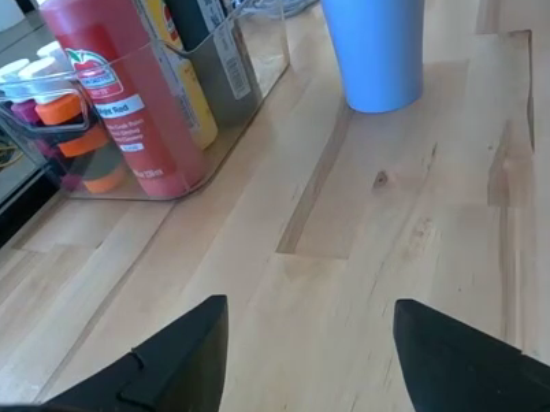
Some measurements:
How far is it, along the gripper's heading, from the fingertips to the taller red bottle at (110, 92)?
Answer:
Something like 172 millimetres.
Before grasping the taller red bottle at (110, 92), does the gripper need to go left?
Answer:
yes
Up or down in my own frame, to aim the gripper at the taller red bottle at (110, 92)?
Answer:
It's up.
